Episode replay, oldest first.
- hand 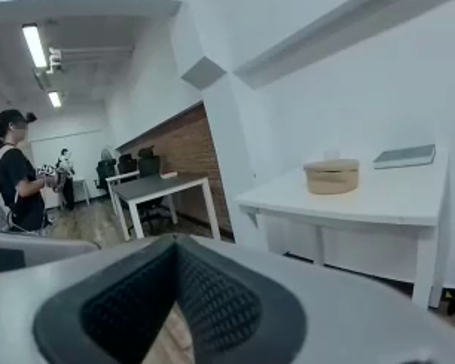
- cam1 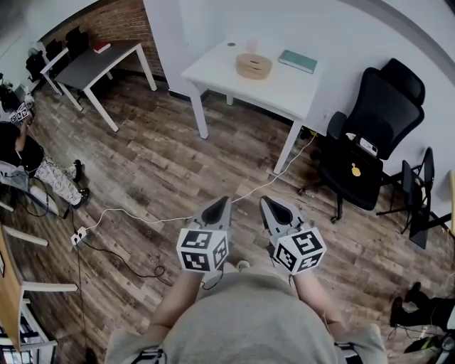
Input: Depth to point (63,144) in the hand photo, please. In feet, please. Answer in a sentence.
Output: From where the picture was taken, point (63,144) in the hand photo is about 15.6 feet away.
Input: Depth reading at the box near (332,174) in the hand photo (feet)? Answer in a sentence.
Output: The z-distance from the camera to the box near (332,174) in the hand photo is 2.6 feet.
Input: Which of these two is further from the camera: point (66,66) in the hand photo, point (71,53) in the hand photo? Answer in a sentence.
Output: Between point (66,66) in the hand photo and point (71,53) in the hand photo, the one lying at greater depth is point (66,66) in the hand photo.
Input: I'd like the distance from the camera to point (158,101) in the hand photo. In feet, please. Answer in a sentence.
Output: The z-distance from the camera to point (158,101) in the hand photo is 8.8 feet.
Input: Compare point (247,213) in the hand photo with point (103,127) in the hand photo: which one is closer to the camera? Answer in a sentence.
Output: Looking at point (247,213) in the hand photo and point (103,127) in the hand photo, the camera sits closer to point (247,213) in the hand photo.
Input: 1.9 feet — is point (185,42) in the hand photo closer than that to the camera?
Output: no
